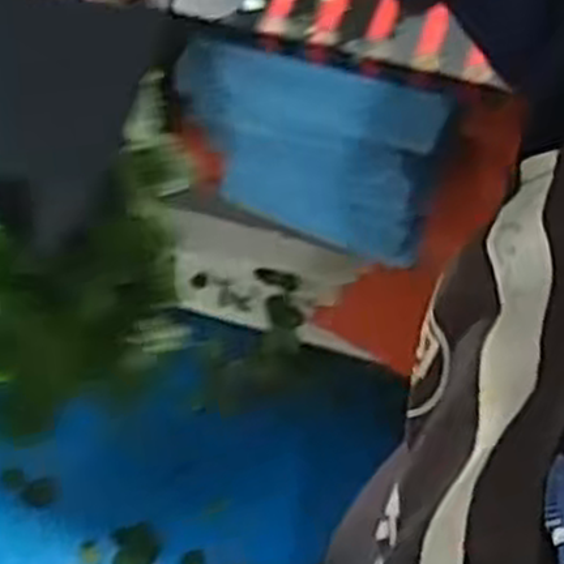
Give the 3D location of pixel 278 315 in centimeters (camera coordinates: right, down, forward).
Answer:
(-0.6, 5.5, 173.3)

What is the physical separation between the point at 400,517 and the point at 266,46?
714mm

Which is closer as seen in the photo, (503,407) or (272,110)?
(503,407)

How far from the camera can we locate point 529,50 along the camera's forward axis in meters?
0.477

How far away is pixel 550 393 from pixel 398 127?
0.829 m

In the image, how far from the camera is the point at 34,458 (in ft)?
5.205

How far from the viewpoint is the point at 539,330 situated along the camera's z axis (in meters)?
0.324

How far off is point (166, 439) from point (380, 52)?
809 millimetres

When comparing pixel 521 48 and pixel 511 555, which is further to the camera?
pixel 521 48

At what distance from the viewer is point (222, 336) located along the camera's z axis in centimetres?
171.1

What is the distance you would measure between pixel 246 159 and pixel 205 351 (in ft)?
1.519

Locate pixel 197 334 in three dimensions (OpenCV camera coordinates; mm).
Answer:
(-140, 87, 1732)

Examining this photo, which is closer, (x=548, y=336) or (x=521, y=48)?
(x=548, y=336)

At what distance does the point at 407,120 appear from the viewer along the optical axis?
1.093m

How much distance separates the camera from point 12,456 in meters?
1.579

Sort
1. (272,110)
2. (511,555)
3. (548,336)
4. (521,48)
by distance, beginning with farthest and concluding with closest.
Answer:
1. (272,110)
2. (521,48)
3. (548,336)
4. (511,555)

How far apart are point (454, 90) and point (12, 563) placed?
95.8 cm

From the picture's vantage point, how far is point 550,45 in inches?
18.82

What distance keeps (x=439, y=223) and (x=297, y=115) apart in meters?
0.247

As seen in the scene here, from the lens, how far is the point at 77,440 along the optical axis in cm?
161.8

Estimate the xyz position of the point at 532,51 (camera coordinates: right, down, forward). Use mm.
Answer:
(116, -107, 477)

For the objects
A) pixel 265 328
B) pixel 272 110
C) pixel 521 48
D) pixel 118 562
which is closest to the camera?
pixel 521 48

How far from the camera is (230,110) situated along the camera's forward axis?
125.1 centimetres
